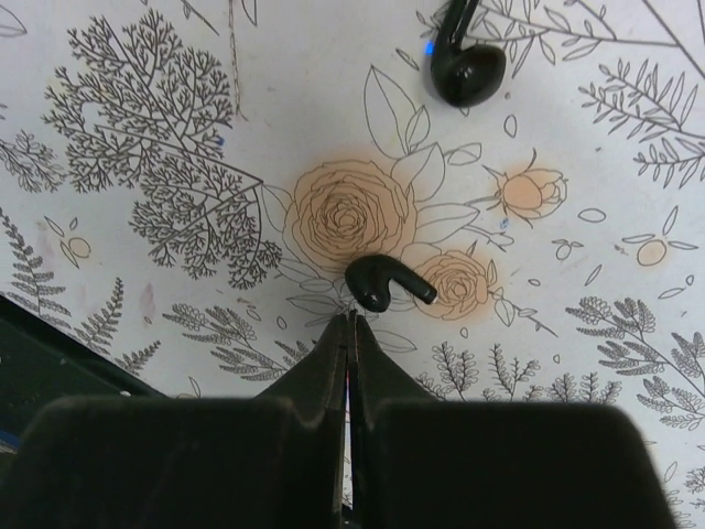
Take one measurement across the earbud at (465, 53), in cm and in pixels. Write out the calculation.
True size ~ 1.8 cm
Edge pixels: (432, 53), (503, 53)
Size in pixels = 503 - 432 = 71 px
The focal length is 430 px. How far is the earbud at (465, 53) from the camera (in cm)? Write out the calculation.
Depth = focal length * true size / size in pixels = 430 * 1.8 / 71 = 10.9 cm
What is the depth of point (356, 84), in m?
0.12
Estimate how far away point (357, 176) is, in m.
0.13
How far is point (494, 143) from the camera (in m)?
0.12
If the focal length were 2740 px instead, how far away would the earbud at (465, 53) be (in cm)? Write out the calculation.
Depth = focal length * true size / size in pixels = 2740 * 1.8 / 71 = 69.5 cm
